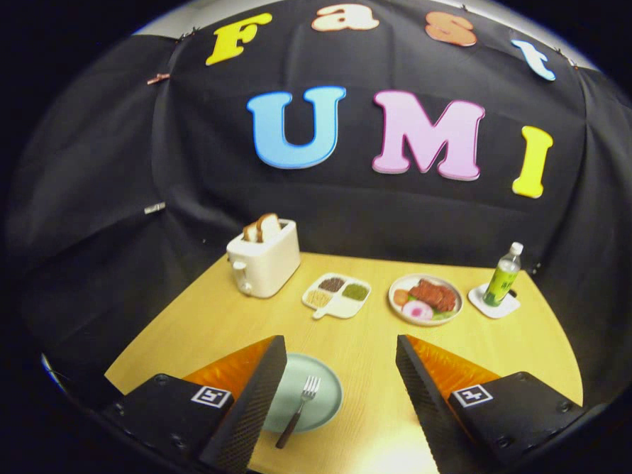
In this image, the depth of the white coaster at (494, 302) is roughly 17.6 inches.
The white toaster at (264, 264) sits 23.6 inches from the camera.
The camera is separated from the pale green plate at (320, 402) by 12.2 inches.
The white coaster at (494, 302) and the green bottle at (503, 276) are 3.8 inches apart.
The photo places the spot at pixel (269, 223) at a depth of 26.3 inches.
In camera coordinates, the table at (368, 353) has a depth of 16.7 inches.
The distance from the camera to the spot at pixel (489, 133) minus the distance to the green bottle at (503, 276) comes out to 3.5 inches.
The estimated depth of the spot at pixel (477, 147) from the camera is 21.2 inches.
